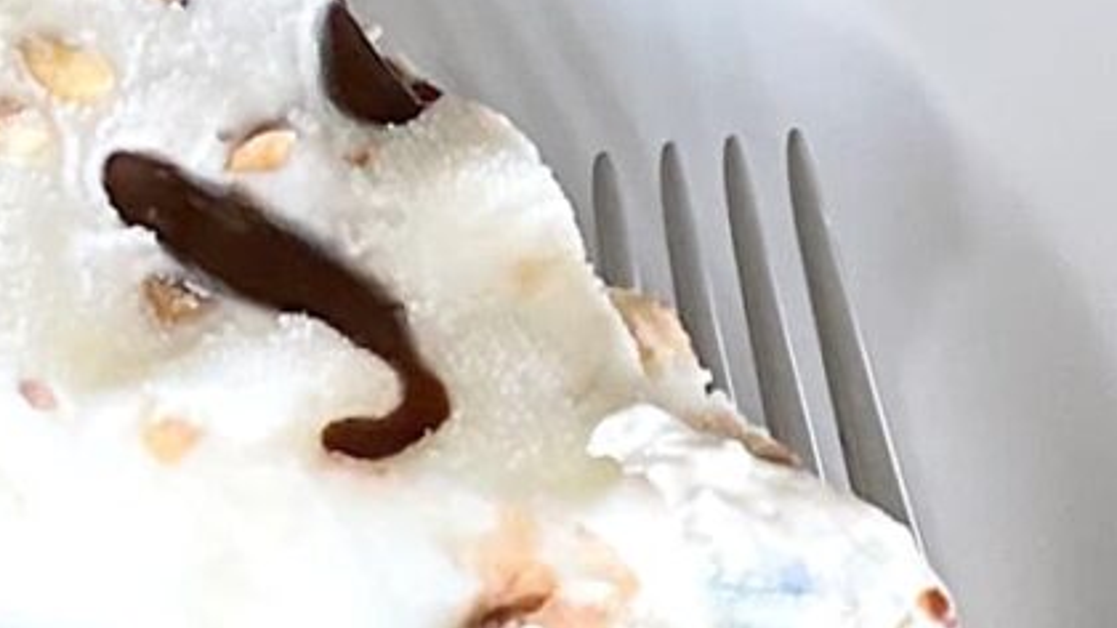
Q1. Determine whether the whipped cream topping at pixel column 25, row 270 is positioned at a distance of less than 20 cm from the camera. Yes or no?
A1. no

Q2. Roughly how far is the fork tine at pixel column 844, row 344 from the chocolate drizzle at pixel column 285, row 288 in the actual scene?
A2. 6.2 cm

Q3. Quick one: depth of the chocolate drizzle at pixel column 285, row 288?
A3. 31.7 cm

